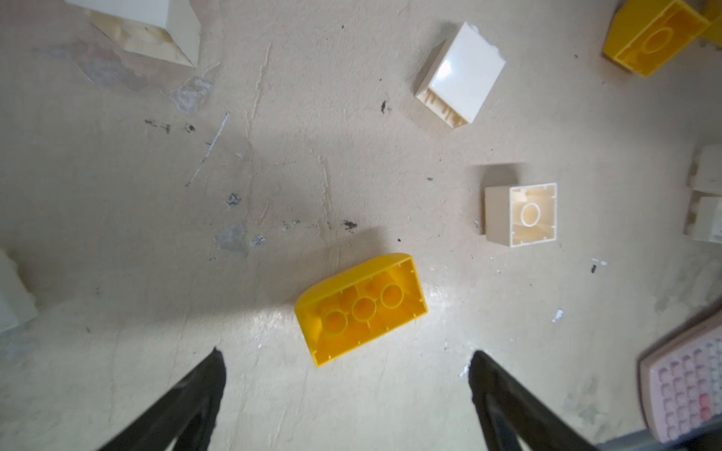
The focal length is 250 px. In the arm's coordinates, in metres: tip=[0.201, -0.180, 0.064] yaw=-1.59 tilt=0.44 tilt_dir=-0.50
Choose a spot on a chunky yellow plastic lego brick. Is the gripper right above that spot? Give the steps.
Chunky yellow plastic lego brick: pixel (369, 299)
Going straight down, the gripper lands at: (330, 320)
Error right in the image ≈ 0.021 m
Error up in the image ≈ 0.008 m
Image right, in the arm's axes = (cos(yaw), sin(yaw)) = (cos(-1.59), sin(-1.59)) = (-0.019, -1.000)
Image up, in the arm's axes = (-sin(yaw), cos(yaw)) = (1.000, -0.019)
Move = error right * image right + error up * image up = 0.021 * (-0.019, -1.000) + 0.008 * (1.000, -0.019) = (0.008, -0.021) m
Target = tip + move = (0.201, -0.180) + (0.008, -0.021) = (0.209, -0.201) m
Distance to move = sqrt(0.008^2 + (-0.021)^2) = 0.022 m
Lined up (within 0.02 m)? 0.022 >= 0.02, so no
